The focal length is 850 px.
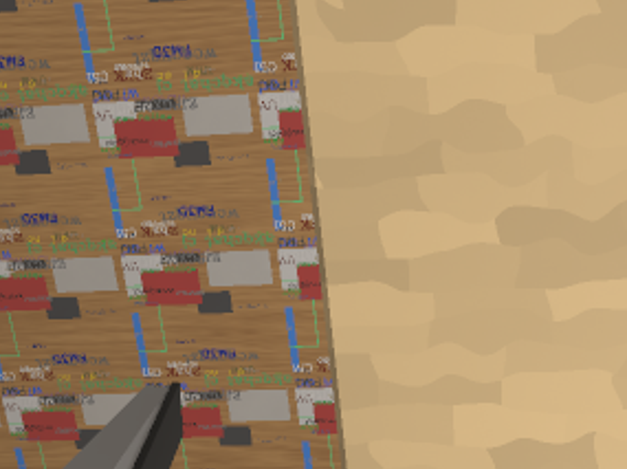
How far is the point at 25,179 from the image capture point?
1.251m

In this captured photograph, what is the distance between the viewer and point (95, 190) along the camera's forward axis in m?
1.243

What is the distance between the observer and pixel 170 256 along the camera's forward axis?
127.1 cm

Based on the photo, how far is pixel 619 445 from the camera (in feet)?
0.775

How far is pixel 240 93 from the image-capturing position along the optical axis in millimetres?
1149

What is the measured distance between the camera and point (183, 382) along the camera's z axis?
1.360 m

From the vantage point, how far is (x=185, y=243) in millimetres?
1258

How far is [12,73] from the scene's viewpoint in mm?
1185
